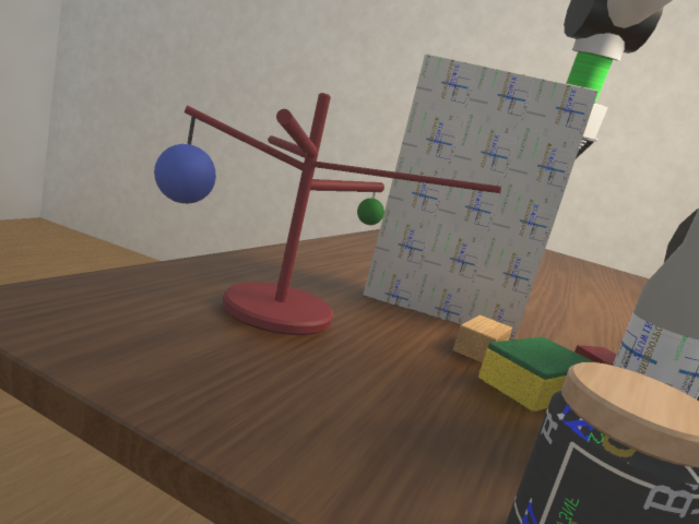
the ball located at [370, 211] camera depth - 580 mm.
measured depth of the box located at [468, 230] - 638 mm.
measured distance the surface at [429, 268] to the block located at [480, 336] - 139 mm.
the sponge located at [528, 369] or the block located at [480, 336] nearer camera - The sponge.
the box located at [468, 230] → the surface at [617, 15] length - 500 mm.
